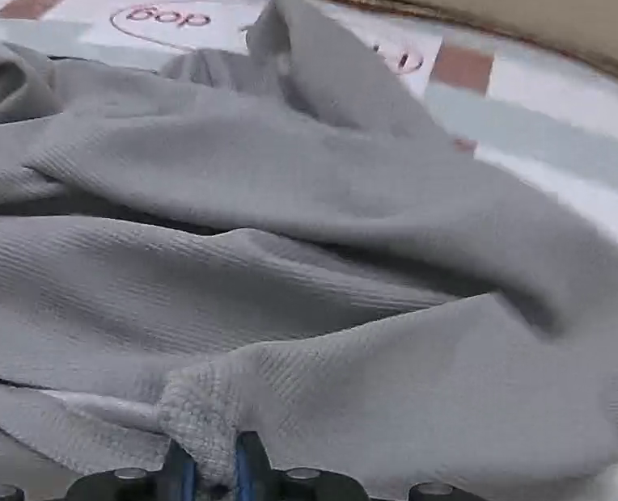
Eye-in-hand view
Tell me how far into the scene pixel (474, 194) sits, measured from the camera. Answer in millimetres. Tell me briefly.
The distance from the camera to pixel (474, 194) is 276 mm.
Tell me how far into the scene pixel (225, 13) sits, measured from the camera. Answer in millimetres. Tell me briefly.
The distance from the camera to pixel (225, 13) is 501 mm.
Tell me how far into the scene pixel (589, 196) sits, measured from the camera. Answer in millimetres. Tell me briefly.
The distance from the camera to pixel (589, 196) is 360 mm.
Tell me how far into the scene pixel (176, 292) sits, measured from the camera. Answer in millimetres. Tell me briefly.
The distance from the camera to pixel (176, 292) is 239 mm.
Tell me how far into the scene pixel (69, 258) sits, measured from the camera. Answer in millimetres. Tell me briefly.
The distance from the camera to pixel (69, 258) is 225 mm.
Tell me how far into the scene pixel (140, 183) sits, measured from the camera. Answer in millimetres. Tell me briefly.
The distance from the camera to pixel (140, 183) is 255 mm.
